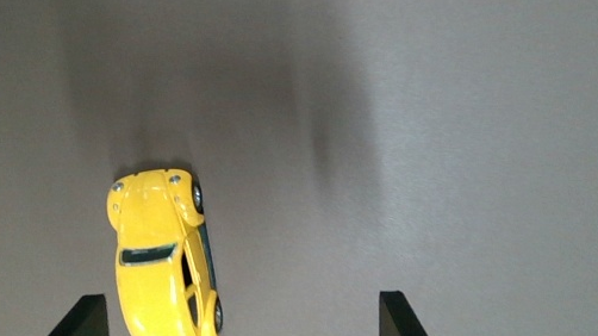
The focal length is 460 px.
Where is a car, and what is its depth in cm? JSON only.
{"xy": [170, 306], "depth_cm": 22.4}
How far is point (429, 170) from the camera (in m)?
0.239
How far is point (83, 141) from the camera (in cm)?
25.6
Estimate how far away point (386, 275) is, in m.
0.247
